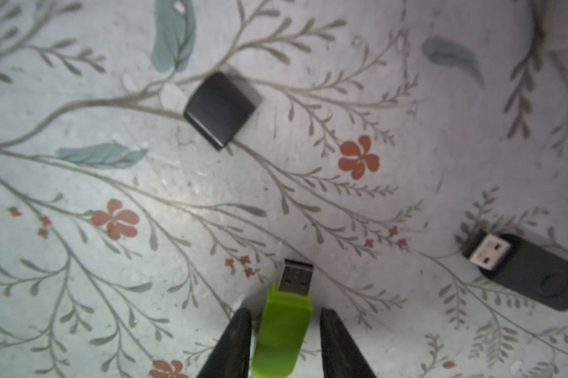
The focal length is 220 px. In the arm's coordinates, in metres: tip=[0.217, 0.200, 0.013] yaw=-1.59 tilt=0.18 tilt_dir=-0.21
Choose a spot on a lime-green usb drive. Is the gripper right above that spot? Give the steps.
Lime-green usb drive: pixel (282, 333)
Spot straight below the gripper: (287, 323)
Gap right in the image ≈ -0.003 m
Gap up in the image ≈ 0.002 m
Image right, in the arm's axes = (cos(yaw), sin(yaw)) = (cos(-1.59), sin(-1.59)) = (-0.019, -1.000)
Image up, in the arm's axes = (-sin(yaw), cos(yaw)) = (1.000, -0.019)
Move = gap right × image right + gap up × image up = -0.003 × (-0.019, -1.000) + 0.002 × (1.000, -0.019) = (0.002, 0.003) m
Goal = tip + move = (0.217, 0.200) + (0.002, 0.003) = (0.219, 0.203) m
Distance to move = √(0.002² + 0.003²) = 0.004 m
Lined up (within 0.02 m)? 0.004 < 0.02, so yes
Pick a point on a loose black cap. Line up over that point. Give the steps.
Loose black cap: pixel (220, 109)
Spot straight below the gripper: (287, 323)
Gap right in the image ≈ -0.021 m
Gap up in the image ≈ 0.080 m
Image right, in the arm's axes = (cos(yaw), sin(yaw)) = (cos(-1.59), sin(-1.59)) = (-0.019, -1.000)
Image up, in the arm's axes = (-sin(yaw), cos(yaw)) = (1.000, -0.019)
Move = gap right × image right + gap up × image up = -0.021 × (-0.019, -1.000) + 0.080 × (1.000, -0.019) = (0.080, 0.019) m
Goal = tip + move = (0.217, 0.200) + (0.080, 0.019) = (0.297, 0.219) m
Distance to move = √(0.080² + 0.019²) = 0.082 m
Lined up already (within 0.02 m)? 0.082 ≥ 0.02, so no
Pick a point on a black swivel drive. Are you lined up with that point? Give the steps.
Black swivel drive: pixel (530, 270)
Spot straight below the gripper: (287, 323)
Gap right in the image ≈ 0.093 m
Gap up in the image ≈ 0.027 m
Image right, in the arm's axes = (cos(yaw), sin(yaw)) = (cos(-1.59), sin(-1.59)) = (-0.019, -1.000)
Image up, in the arm's axes = (-sin(yaw), cos(yaw)) = (1.000, -0.019)
Move = gap right × image right + gap up × image up = 0.093 × (-0.019, -1.000) + 0.027 × (1.000, -0.019) = (0.025, -0.094) m
Goal = tip + move = (0.217, 0.200) + (0.025, -0.094) = (0.242, 0.106) m
Distance to move = √(0.025² + (-0.094)²) = 0.097 m
Lined up (within 0.02 m)? 0.097 ≥ 0.02, so no
